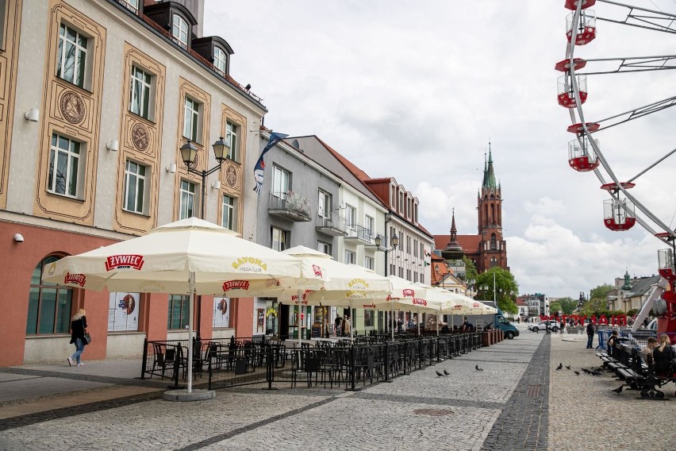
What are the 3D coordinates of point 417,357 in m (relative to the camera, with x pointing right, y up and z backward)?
(2.54, -4.20, -18.28)

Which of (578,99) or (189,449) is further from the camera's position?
(578,99)

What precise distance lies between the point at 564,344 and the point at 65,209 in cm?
3387

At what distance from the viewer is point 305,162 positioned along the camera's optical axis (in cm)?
3338

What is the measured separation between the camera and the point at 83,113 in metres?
18.4

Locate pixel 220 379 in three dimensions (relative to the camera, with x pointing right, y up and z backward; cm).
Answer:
(-286, -375, -1396)

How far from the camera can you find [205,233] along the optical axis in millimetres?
10242

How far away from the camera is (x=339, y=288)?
14.4 metres

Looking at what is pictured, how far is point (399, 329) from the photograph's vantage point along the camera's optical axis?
36.7m

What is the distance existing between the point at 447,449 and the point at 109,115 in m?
16.5

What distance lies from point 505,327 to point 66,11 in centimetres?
4214

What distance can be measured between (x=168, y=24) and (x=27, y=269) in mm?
11434

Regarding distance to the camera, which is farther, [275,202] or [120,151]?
[275,202]

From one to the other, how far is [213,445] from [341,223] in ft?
102

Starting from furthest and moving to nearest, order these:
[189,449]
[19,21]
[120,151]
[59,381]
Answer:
1. [120,151]
2. [19,21]
3. [59,381]
4. [189,449]

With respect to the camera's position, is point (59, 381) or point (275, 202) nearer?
point (59, 381)

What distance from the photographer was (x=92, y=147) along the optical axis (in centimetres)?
1869

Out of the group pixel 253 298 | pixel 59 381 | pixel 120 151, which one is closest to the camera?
pixel 59 381

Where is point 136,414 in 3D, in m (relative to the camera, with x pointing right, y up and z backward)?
(-3.21, -3.01, -9.15)

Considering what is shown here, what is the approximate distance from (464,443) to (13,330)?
12977mm

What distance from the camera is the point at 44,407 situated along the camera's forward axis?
31.2 feet

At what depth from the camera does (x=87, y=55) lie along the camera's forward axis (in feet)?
61.7

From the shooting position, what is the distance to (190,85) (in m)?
23.6
